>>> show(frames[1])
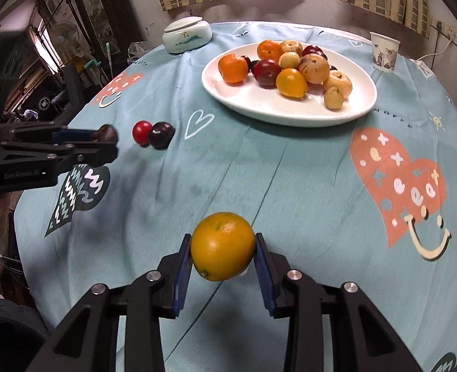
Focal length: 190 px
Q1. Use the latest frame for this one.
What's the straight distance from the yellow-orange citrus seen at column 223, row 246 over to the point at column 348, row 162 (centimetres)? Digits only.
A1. 15.3

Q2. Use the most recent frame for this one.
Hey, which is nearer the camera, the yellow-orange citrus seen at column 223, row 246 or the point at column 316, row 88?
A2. yellow-orange citrus seen at column 223, row 246

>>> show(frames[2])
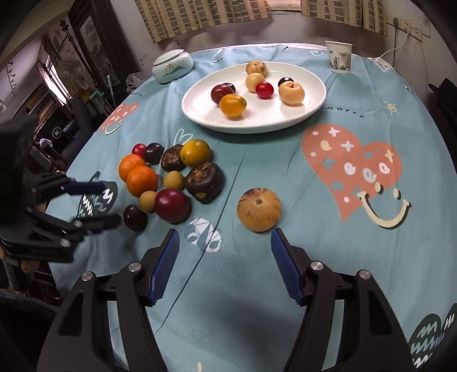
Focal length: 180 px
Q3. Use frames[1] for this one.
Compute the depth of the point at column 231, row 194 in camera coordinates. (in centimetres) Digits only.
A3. 17.5

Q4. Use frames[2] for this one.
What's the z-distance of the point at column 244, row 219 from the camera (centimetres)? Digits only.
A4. 15.4

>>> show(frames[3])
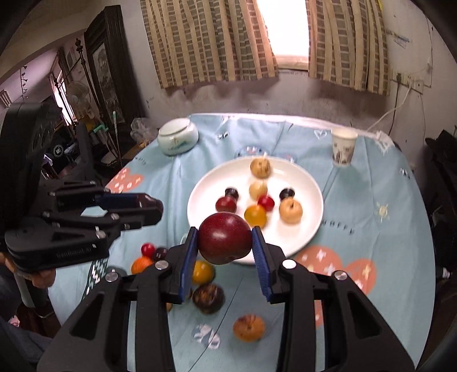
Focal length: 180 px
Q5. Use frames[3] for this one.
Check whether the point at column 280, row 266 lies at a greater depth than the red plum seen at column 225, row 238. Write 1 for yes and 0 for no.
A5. 0

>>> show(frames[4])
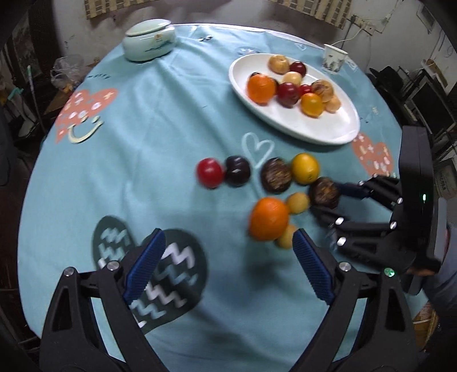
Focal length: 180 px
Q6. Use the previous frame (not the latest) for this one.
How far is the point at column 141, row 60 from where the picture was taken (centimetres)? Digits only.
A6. 110.4

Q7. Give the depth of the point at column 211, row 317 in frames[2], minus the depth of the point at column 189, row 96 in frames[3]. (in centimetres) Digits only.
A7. -107.7

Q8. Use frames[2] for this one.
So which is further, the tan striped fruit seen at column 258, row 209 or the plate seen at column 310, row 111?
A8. plate

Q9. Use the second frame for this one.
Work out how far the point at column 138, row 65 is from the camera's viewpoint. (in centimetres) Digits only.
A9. 122.4

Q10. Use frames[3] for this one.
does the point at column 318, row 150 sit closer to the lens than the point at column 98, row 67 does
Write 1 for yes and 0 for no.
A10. 1

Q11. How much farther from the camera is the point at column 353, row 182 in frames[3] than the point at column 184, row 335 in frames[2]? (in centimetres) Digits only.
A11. 20.0

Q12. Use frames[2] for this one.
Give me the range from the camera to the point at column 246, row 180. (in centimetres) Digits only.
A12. 20.1

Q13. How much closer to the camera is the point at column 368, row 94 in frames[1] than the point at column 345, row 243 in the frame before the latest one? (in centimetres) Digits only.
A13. 5.5

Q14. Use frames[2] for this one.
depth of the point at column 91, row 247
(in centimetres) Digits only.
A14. 20.3

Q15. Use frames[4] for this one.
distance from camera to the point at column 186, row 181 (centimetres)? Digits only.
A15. 19.6

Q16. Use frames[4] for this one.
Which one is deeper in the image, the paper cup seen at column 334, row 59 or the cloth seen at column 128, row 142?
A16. paper cup

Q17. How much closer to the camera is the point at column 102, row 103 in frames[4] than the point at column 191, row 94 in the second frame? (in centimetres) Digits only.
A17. 7.6

